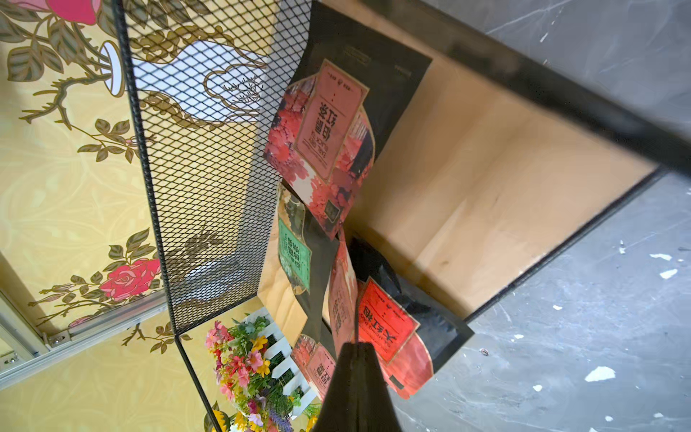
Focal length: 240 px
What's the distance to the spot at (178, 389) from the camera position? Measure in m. Around 0.559 meters.
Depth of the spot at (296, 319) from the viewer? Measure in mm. The depth is 238 millimeters.
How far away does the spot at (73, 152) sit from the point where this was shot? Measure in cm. Approximately 34.4 centimeters.
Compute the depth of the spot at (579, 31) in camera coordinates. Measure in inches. Estimated at 7.2 inches.
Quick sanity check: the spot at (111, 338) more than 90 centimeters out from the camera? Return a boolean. false
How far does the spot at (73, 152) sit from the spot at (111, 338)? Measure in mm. ~441 millimeters
